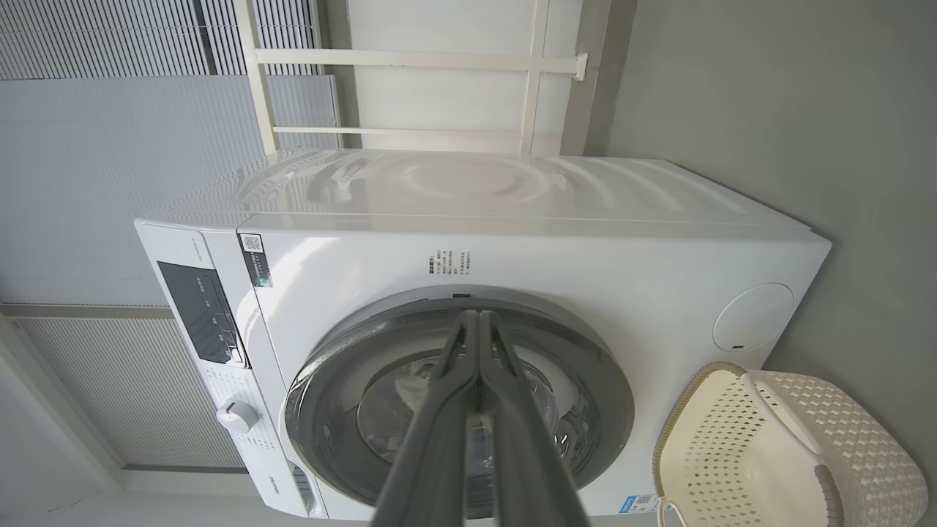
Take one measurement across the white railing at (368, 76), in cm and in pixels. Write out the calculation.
True size ≈ 92.0 cm
Endpoints: (248, 76), (583, 76)
Size in the image = 583 − 248 = 335 px
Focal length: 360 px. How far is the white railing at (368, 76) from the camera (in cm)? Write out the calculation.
Depth = focal length × true size / size in the image = 360 × 92.0 / 335 = 98.9 cm
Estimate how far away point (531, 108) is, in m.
1.047
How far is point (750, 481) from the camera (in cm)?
51.1
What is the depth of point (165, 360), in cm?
149.2
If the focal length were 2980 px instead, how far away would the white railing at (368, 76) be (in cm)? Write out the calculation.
Depth = focal length × true size / size in the image = 2980 × 92.0 / 335 = 818.4 cm
